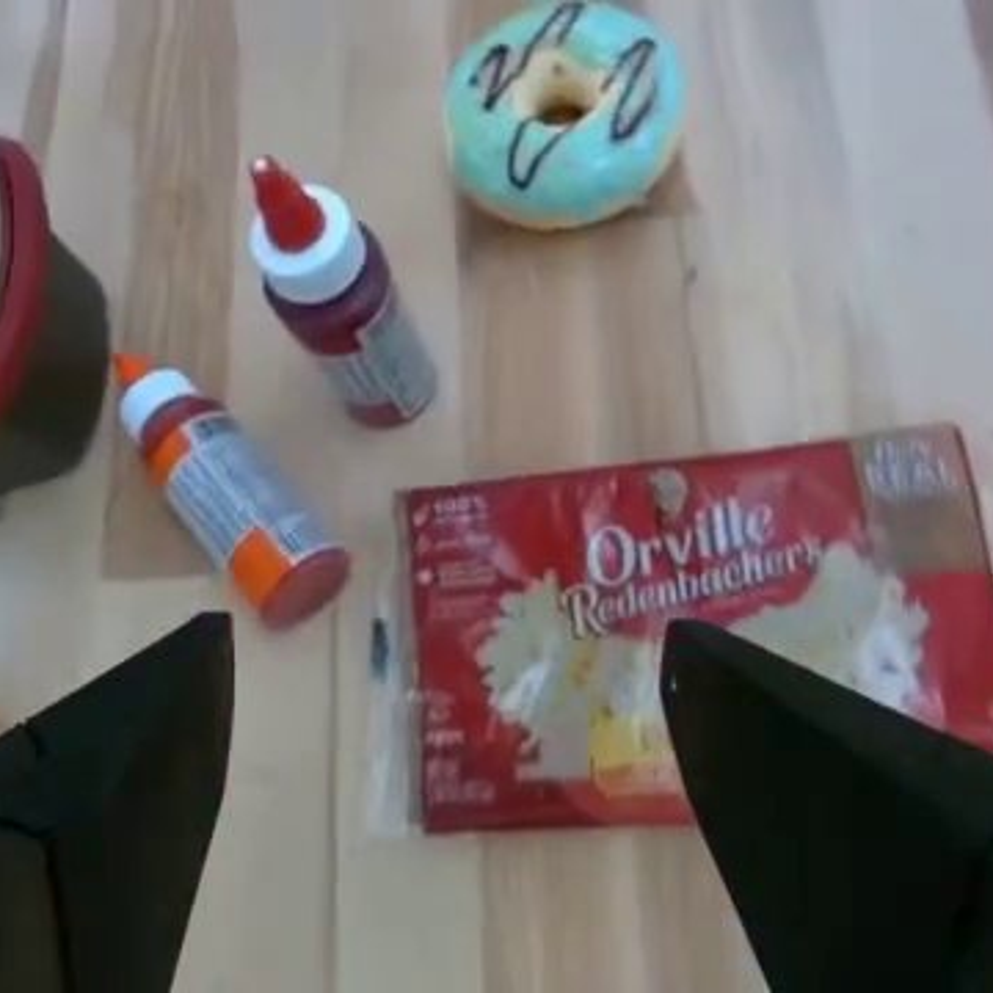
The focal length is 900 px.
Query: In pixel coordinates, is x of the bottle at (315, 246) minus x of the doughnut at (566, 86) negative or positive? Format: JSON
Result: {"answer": "negative"}
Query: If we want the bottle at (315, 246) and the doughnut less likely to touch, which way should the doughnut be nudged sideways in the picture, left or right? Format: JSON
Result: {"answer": "right"}
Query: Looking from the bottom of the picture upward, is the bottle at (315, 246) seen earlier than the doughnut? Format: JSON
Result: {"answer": "yes"}
